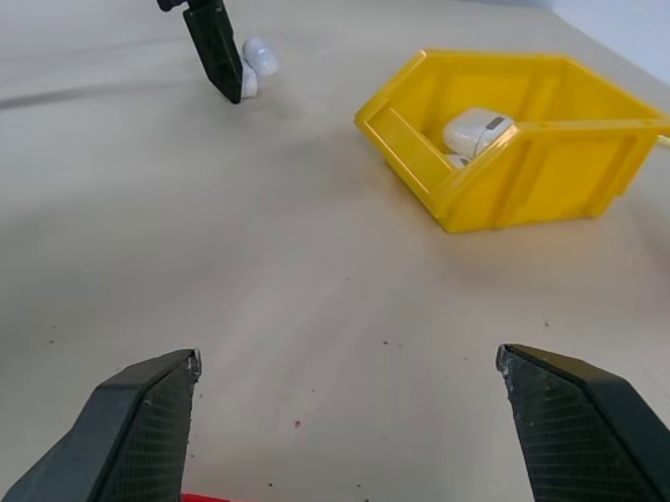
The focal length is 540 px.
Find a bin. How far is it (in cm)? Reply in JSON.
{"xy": [574, 149], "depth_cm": 32.6}
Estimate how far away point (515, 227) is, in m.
0.369
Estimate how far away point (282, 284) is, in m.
0.291
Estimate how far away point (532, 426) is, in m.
0.089
